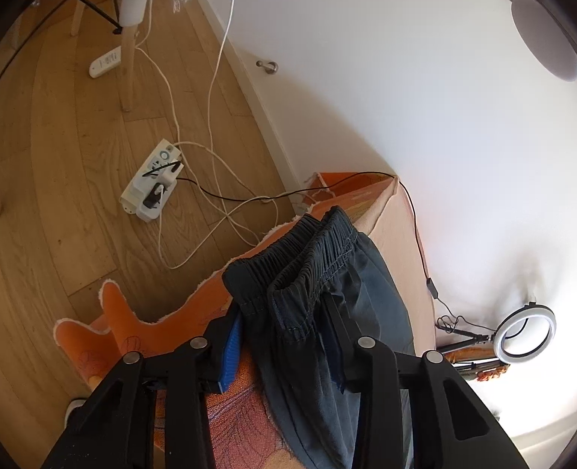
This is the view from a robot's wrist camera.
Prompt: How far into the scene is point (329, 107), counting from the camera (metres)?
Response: 0.552 m

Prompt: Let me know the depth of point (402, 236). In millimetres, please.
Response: 344 mm

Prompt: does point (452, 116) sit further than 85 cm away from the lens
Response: no

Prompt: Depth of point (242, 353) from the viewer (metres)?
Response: 0.090 m

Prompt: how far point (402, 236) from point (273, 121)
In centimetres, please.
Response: 51.6 cm

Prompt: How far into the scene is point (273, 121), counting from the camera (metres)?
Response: 0.652 m

